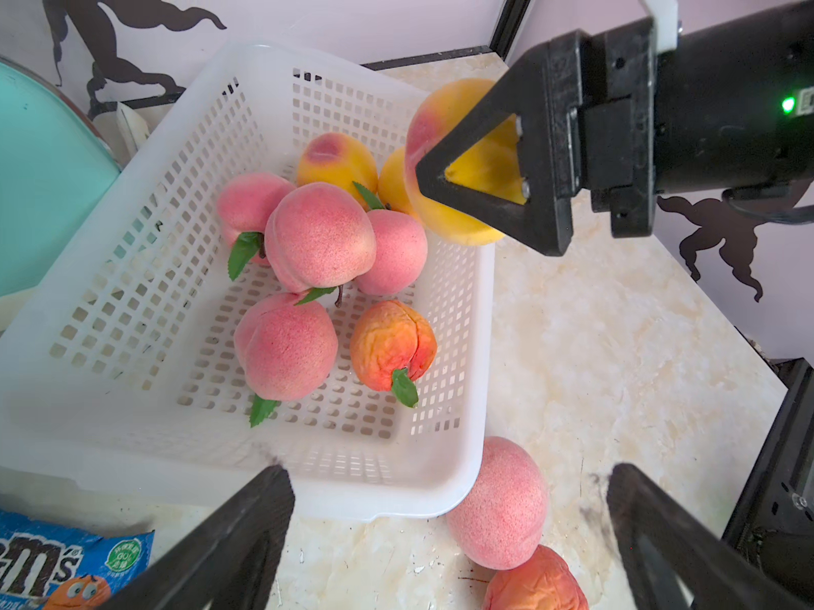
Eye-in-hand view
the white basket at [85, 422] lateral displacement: 7.5 inches to the left
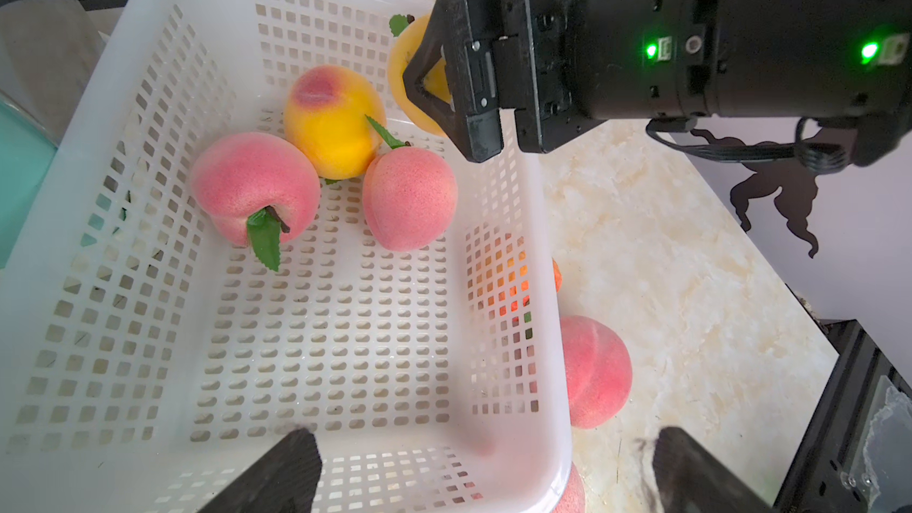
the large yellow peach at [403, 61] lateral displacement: 1.8 inches to the left
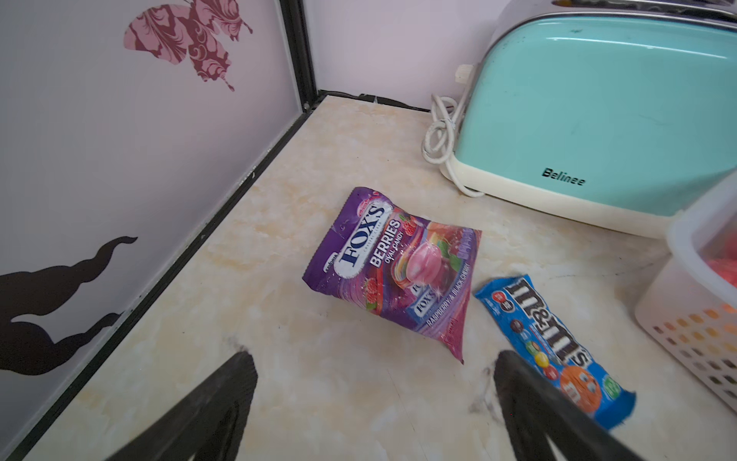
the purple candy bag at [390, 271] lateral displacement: 0.8 inches to the right
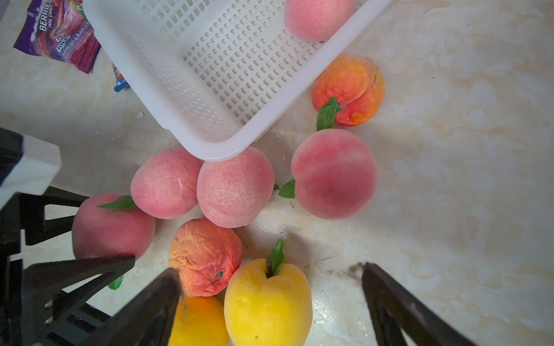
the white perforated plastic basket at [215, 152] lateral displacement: 1.8 inches to the left
